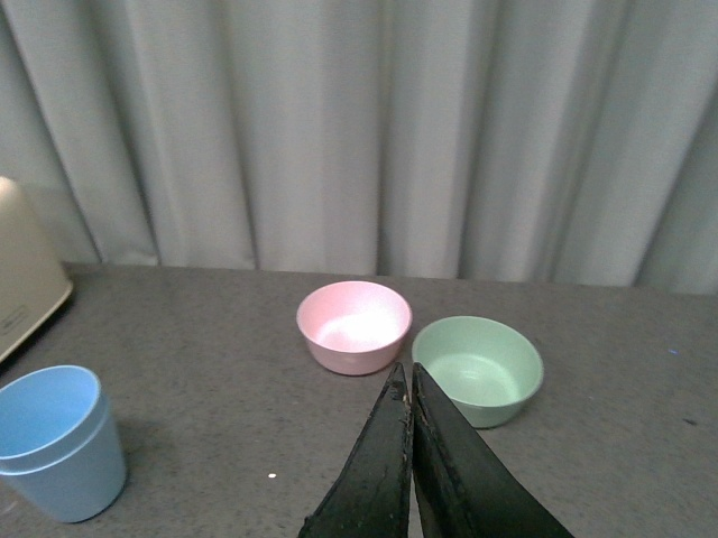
Which of these two is further from the camera: the spot at (221, 365), the spot at (164, 206)? Tell me briefly.
Answer:
The spot at (164, 206), by depth.
farther from camera: the spot at (476, 478) or the spot at (499, 80)? Tell me briefly.
Answer:
I'd go with the spot at (499, 80).
Would you say the spot at (433, 270) lies more than 20 inches from where the camera is?
Answer:
yes
What's the z-distance of the spot at (172, 297) from the camera? Tell me briefly.
Answer:
I'd estimate 23.0 inches.
I'd like to know the distance between the spot at (476, 478) and the spot at (499, 80). Tell me briefly.
Answer:
Looks like 21.1 inches.
